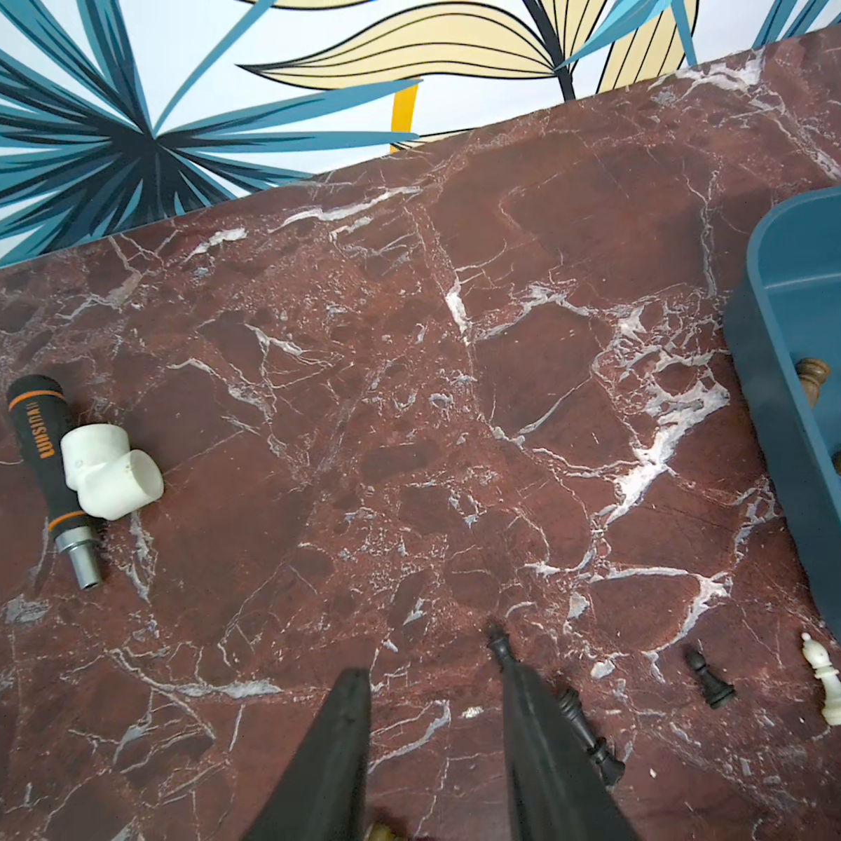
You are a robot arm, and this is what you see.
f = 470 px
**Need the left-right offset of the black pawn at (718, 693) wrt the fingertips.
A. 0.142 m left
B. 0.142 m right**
B

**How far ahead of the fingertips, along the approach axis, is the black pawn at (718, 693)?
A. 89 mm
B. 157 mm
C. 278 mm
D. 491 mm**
A

